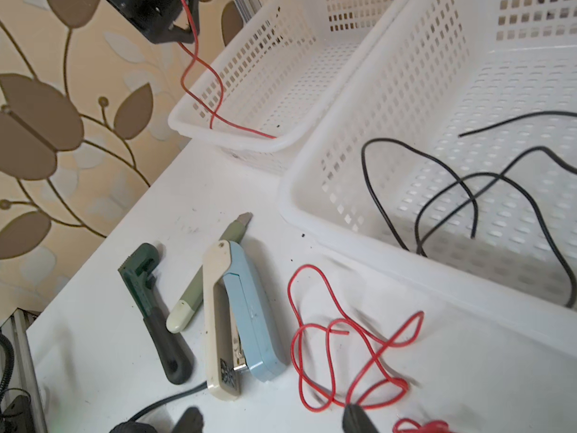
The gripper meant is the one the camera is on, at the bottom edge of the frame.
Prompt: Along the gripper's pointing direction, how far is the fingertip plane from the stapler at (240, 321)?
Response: About 17.2 centimeters.

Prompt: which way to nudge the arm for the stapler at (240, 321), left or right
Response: Left.

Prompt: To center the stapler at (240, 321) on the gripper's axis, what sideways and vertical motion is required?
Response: Left by 2.6 centimeters, down by 10.7 centimeters.

